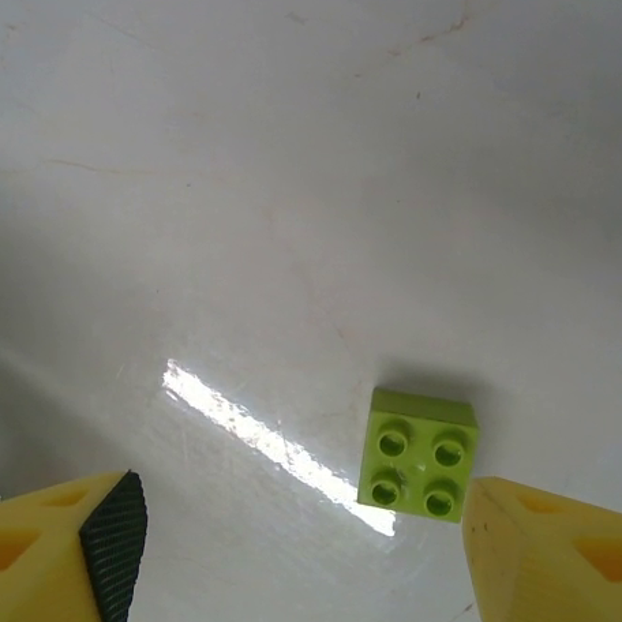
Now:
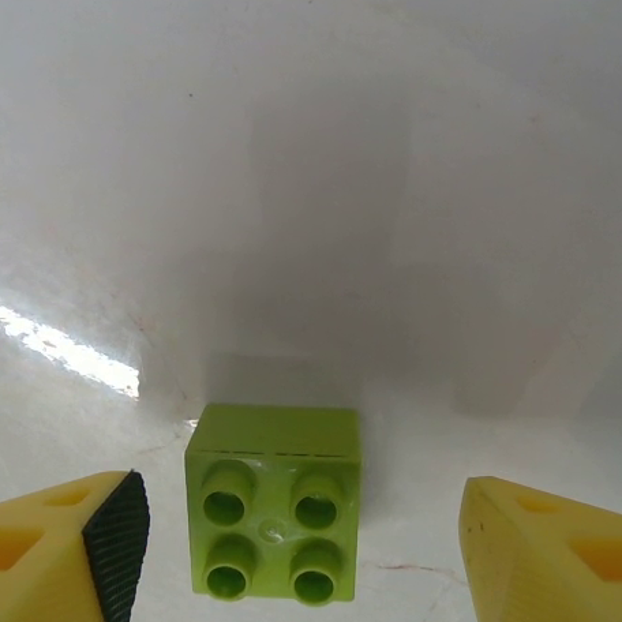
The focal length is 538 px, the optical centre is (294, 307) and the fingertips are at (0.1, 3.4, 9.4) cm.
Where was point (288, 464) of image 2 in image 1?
[434, 425]
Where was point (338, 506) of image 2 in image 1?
[461, 455]
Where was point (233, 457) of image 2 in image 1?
[400, 416]
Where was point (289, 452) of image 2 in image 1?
[435, 418]
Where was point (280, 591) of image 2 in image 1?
[417, 506]
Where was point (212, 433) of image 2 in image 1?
[383, 402]
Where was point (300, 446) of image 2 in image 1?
[441, 416]
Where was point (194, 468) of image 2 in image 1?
[375, 420]
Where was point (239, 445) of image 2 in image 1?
[403, 410]
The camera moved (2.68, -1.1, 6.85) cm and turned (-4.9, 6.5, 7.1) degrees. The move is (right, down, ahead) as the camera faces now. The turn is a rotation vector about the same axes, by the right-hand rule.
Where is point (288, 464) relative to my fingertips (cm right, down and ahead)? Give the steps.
In image 1: (434, 425)
Lens distortion: small
Corrected for the turn = (434, 425) rotated by (4.9, -6.5, -7.1) degrees = (379, 362)
Shift in y = 362 - 464 = -102 px
Pixels from centre = 362 - 307 = 55 px
Depth = (focal length * move down - pixels from centre * move ahead) / shift = (538 * (-1.1) - 55 * 6.85) / (-102) = (-591.8 - 376.75) / (-102) = -968.55 / (-102) = 9.5 cm
Right of the camera = (x - centre x) * depth / focal length = (288 - 294) * 9.5 / 538 = -0.1 cm
Down from the camera = (y - centre y) * depth / focal length = (464 - 307) * 9.5 / 538 = 2.8 cm
From the fingertips = (right, down, depth) - fingertips = (-0.1, 2.8, 9.5) - (0.1, 3.4, 9.4) = (-0.2, -0.6, 0.1) cm
Between the fingers? yes
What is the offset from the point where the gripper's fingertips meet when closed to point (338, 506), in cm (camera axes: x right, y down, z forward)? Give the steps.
In image 1: (461, 455)
Lens distortion: small
Corrected for the turn = (461, 455) rotated by (4.9, -6.5, -7.1) degrees = (407, 386)
Shift in y = 386 - 506 = -120 px
Pixels from centre = 386 - 307 = 79 px
Depth = (focal length * move down - pixels from centre * move ahead) / shift = (538 * (-1.1) - 79 * 6.85) / (-120) = (-591.8 - 541.15) / (-120) = -1132.95 / (-120) = 9.4 cm
Right of the camera = (x - centre x) * depth / focal length = (338 - 294) * 9.4 / 538 = 0.8 cm
Down from the camera = (y - centre y) * depth / focal length = (506 - 307) * 9.4 / 538 = 3.5 cm
From the fingertips = (right, down, depth) - fingertips = (0.8, 3.5, 9.4) - (0.1, 3.4, 9.4) = (0.7, 0.1, 0.0) cm
Between the fingers? yes
